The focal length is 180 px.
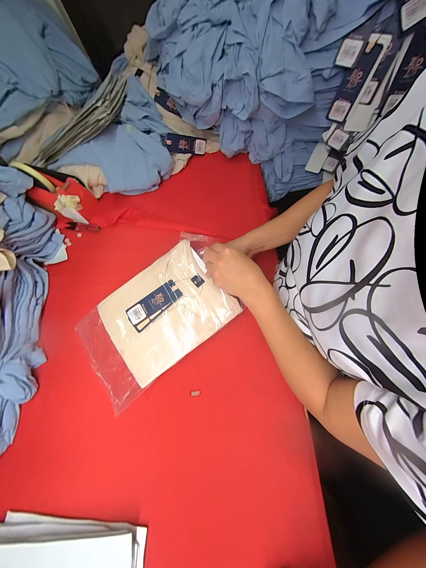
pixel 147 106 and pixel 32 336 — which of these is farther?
pixel 147 106

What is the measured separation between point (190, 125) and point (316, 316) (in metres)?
0.64

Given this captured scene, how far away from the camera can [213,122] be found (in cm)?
47.8

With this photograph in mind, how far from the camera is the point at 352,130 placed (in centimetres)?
43.7

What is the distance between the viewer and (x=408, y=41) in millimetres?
325

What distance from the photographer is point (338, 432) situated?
0.24 metres

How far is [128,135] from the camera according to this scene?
49.5 cm

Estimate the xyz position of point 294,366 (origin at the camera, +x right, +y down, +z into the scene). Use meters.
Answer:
(0.123, 0.124, 0.277)

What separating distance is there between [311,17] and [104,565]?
3.744 feet

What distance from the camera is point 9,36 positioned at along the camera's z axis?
1.561ft

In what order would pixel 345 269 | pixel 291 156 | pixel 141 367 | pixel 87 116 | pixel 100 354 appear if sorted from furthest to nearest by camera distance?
pixel 291 156 > pixel 87 116 > pixel 100 354 > pixel 141 367 > pixel 345 269

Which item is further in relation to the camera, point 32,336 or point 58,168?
point 58,168

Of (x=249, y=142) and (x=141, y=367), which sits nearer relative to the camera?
(x=141, y=367)

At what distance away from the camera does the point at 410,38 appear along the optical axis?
12.66 inches

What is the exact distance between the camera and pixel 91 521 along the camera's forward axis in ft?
1.04

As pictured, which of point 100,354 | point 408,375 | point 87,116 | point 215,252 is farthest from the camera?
point 87,116

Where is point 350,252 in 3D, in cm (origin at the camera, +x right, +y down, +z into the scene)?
(15.8, -3.6, 21.3)

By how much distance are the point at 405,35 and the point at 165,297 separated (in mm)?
633

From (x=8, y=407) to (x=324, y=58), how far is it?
936mm

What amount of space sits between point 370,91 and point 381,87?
0.02 m

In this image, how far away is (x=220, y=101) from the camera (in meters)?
0.42

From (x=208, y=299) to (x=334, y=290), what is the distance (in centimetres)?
23.3

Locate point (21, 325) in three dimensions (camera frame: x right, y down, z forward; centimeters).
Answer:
(-41.9, 9.2, 40.5)
